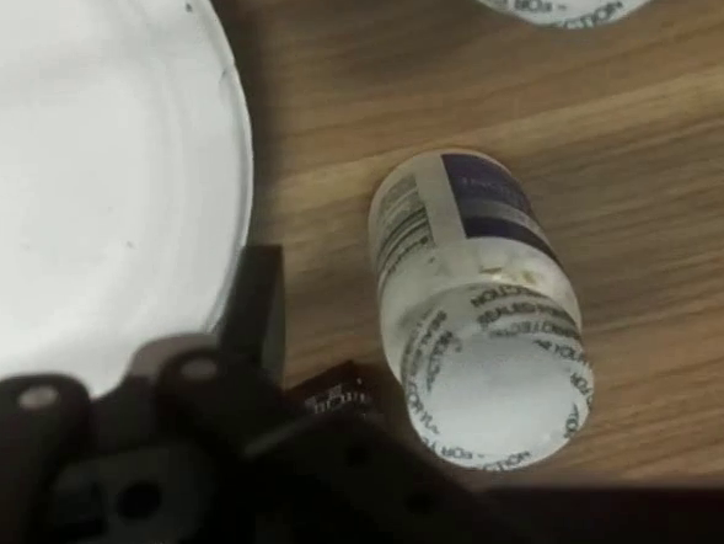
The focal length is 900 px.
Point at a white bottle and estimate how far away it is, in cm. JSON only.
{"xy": [482, 324], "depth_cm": 18.7}
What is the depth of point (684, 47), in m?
0.25
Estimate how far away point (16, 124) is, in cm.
24.5
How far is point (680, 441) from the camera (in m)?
0.30
